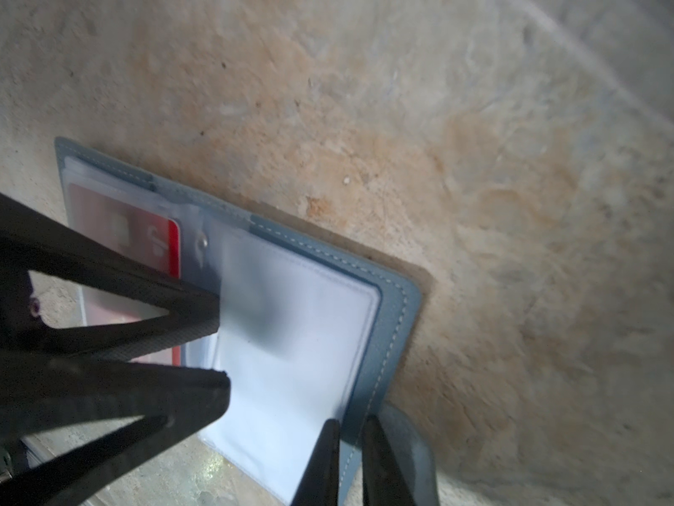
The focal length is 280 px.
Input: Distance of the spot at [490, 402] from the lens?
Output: 7.7 cm.
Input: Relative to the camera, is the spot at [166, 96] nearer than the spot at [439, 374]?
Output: No.
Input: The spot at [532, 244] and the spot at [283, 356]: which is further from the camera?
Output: The spot at [283, 356].
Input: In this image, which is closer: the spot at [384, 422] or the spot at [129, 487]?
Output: The spot at [384, 422].
